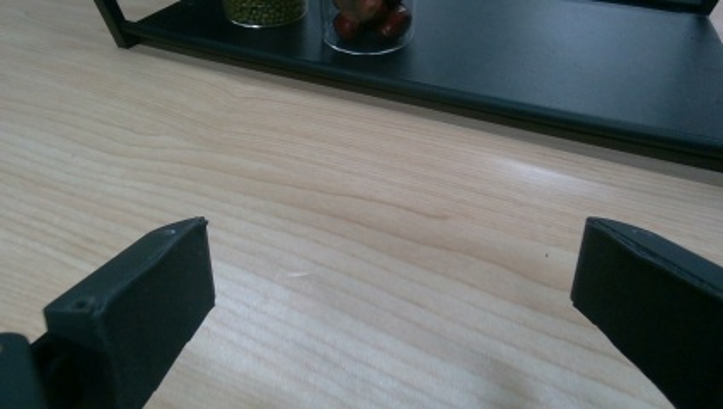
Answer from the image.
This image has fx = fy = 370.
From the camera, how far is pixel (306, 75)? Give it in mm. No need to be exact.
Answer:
approx. 240 mm
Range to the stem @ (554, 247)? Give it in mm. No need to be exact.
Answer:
There isn't a stem in this view.
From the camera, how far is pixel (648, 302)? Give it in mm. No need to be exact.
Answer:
approx. 71 mm
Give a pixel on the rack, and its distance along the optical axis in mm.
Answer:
(544, 77), 218 mm
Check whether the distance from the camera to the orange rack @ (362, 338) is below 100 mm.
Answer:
I can't tell, because I don't see any orange rack.
